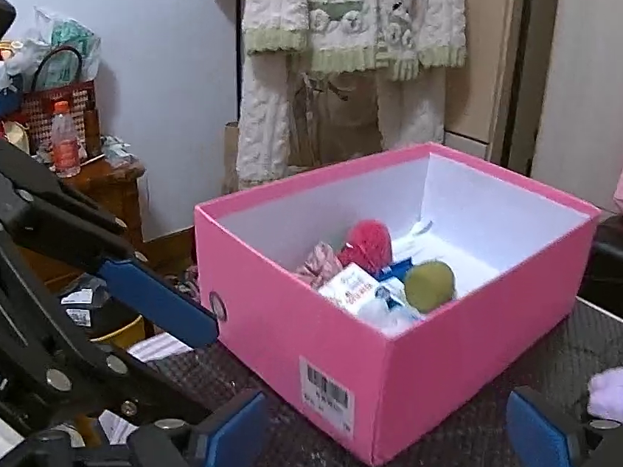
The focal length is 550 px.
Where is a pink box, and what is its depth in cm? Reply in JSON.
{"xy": [513, 239], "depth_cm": 54.1}
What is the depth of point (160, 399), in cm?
15.6
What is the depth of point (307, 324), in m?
0.329
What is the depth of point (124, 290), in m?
0.216
